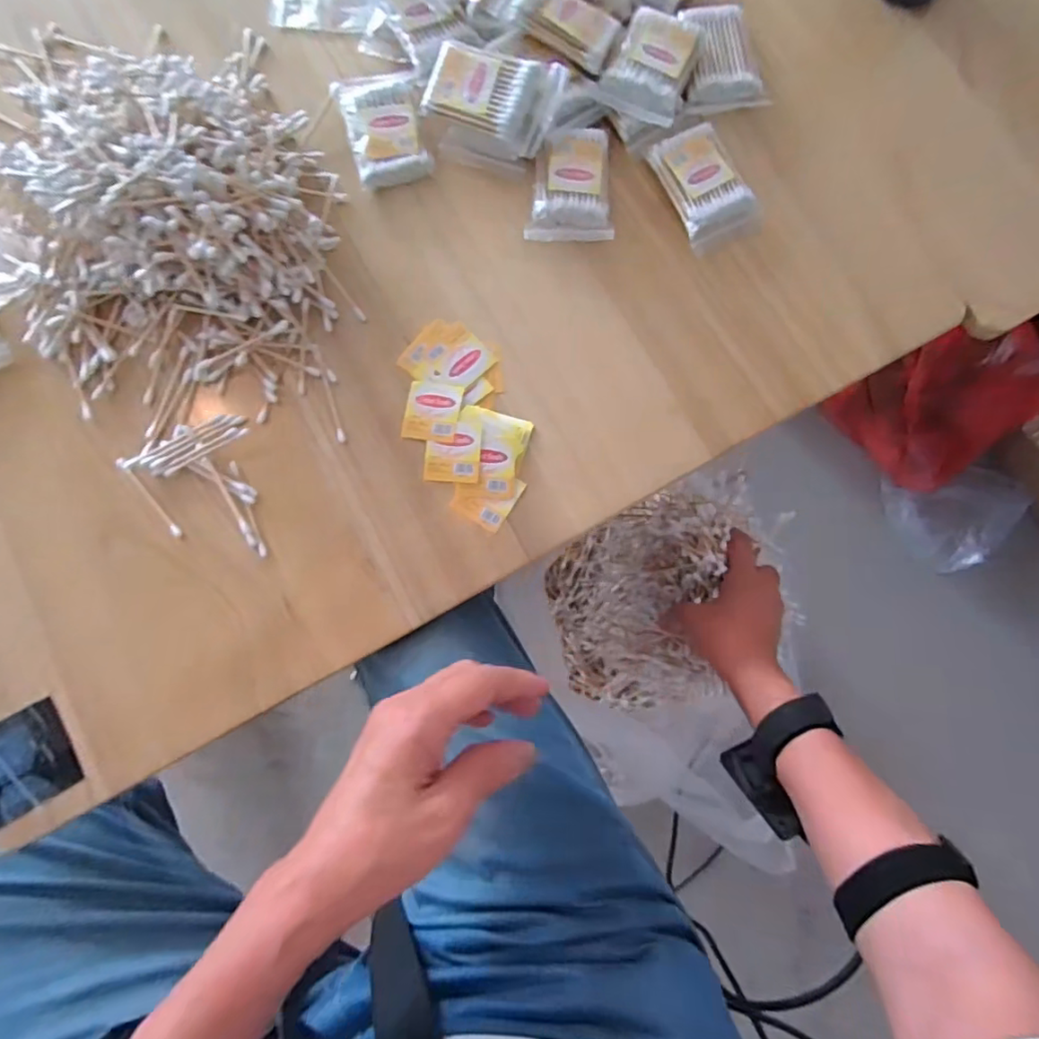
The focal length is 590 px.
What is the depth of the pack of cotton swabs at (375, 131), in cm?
45.4
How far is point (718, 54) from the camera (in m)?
0.461
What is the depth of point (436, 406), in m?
0.424
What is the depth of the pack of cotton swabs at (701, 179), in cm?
44.9
